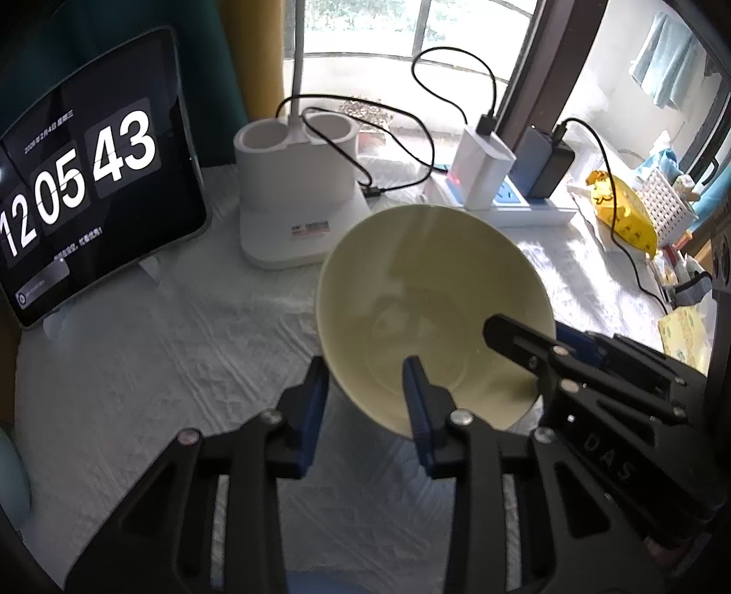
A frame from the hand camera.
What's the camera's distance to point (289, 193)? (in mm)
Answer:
185 mm from the camera.
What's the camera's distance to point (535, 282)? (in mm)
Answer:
134 mm from the camera.
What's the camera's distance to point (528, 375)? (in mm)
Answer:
121 mm from the camera.
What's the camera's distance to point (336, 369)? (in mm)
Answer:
108 mm from the camera.
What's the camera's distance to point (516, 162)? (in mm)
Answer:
227 mm from the camera.
